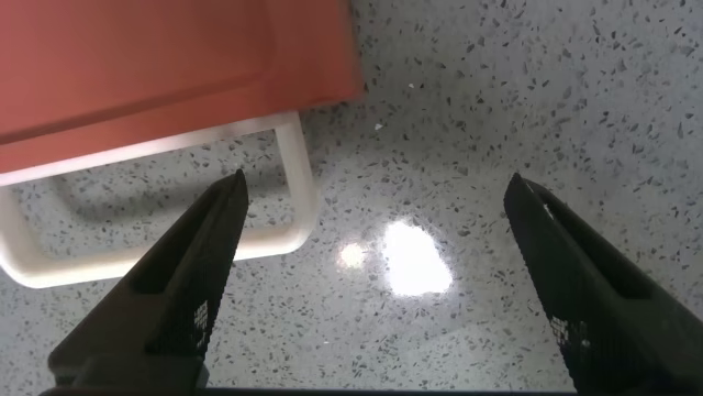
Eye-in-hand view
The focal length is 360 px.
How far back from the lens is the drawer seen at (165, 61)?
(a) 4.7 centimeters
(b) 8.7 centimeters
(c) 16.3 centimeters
(b) 8.7 centimeters
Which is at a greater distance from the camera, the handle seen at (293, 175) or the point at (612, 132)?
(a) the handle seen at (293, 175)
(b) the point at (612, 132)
(b) the point at (612, 132)
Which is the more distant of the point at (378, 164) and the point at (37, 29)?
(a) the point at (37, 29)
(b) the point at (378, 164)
(b) the point at (378, 164)
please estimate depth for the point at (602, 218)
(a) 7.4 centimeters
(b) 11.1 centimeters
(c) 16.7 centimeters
(c) 16.7 centimeters
